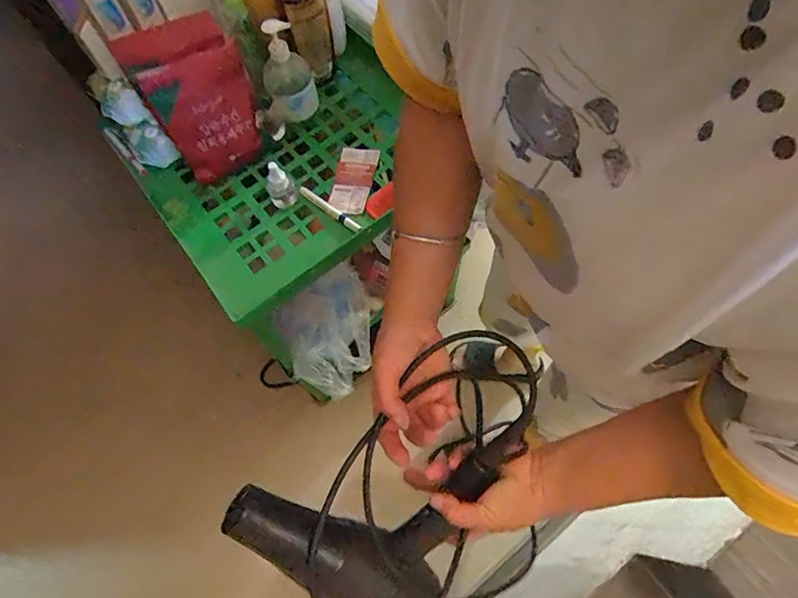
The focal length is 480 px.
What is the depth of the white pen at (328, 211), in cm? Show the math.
Edges: (299, 189), (360, 230)
Real size across the line of sight ≈ 11.9 cm
Size in pixels = √((360 - 299)² + (230 - 189)²) = 73 px
Depth = focal length · real size / size in pixels = 480 · 11.9 / 73 = 78.2 cm
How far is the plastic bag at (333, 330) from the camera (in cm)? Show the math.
Edges: (291, 366), (380, 302)
Real size across the line of sight ≈ 21.0 cm
Size in pixels = √((380 - 291)² + (366 - 302)²) = 110 px
Depth = focal length · real size / size in pixels = 480 · 21.0 / 110 = 91.6 cm
